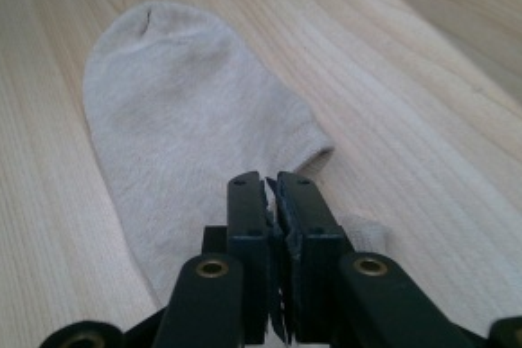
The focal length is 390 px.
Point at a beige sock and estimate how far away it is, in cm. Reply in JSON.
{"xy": [197, 119], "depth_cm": 17.2}
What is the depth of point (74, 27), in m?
0.208
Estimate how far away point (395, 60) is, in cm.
16.8
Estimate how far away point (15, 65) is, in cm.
20.5
